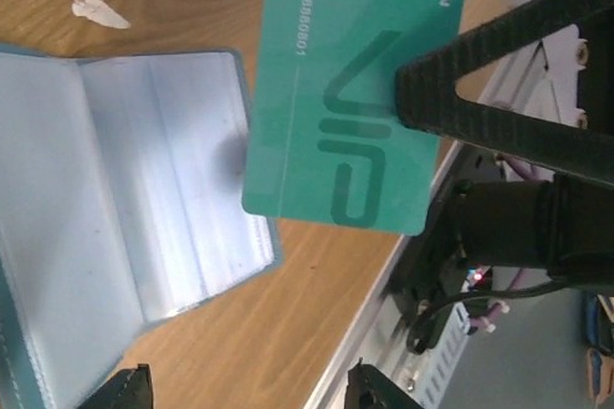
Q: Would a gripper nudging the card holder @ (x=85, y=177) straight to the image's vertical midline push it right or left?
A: right
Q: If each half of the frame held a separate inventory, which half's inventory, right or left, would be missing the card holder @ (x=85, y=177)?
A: right
